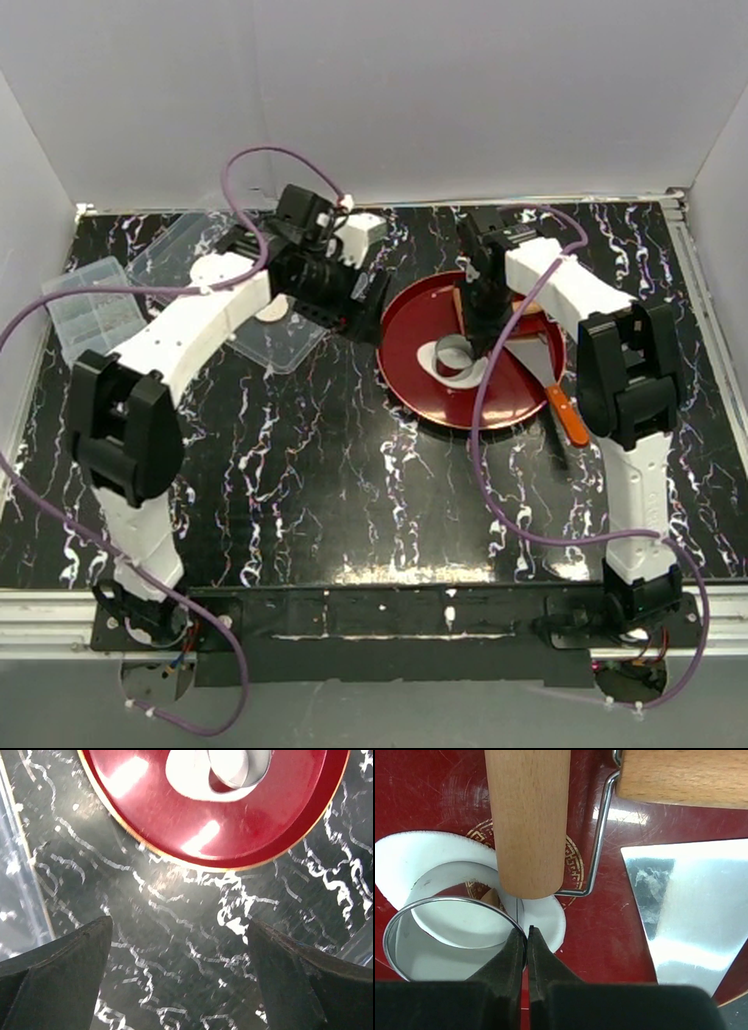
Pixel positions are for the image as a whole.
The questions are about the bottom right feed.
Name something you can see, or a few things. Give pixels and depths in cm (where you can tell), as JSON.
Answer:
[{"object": "small metal ring", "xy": [396, 939]}, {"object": "wooden rolling pin", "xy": [527, 812], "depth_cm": 9.7}, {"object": "dough", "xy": [396, 860], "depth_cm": 14.1}, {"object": "metal scraper blade", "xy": [705, 895], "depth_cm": 15.7}]

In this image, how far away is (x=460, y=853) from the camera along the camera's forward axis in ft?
0.453

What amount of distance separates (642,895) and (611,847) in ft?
0.115

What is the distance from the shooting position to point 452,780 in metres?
0.119

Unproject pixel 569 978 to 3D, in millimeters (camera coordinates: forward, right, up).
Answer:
(82, 2, -26)

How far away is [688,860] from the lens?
0.473ft

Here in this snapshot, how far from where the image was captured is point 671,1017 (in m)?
0.033

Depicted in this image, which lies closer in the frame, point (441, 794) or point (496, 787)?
point (496, 787)

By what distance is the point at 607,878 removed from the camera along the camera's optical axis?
0.152 metres

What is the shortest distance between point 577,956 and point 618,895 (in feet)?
0.190

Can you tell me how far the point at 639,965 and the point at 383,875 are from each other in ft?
0.570

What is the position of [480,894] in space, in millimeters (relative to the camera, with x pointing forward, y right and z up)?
(125, -38, -2)

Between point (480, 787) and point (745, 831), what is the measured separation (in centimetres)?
12.3

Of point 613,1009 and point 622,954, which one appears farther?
point 622,954

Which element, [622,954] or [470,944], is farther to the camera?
[622,954]

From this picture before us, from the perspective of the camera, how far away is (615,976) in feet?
0.672

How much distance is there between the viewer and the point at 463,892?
12.2 cm

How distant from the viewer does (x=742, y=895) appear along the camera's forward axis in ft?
0.516
